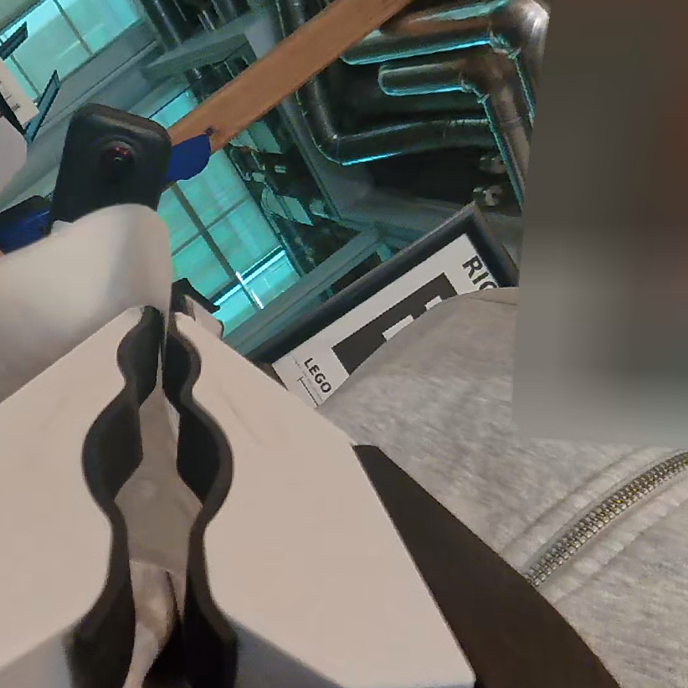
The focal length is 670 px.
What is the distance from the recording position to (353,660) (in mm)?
67

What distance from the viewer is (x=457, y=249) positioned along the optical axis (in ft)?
2.67

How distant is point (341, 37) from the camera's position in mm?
2986

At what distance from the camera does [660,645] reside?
0.20 m

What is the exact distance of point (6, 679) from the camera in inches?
2.24

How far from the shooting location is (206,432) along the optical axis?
0.318 ft

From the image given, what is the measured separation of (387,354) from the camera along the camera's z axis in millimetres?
382

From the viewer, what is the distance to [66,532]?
2.90 inches
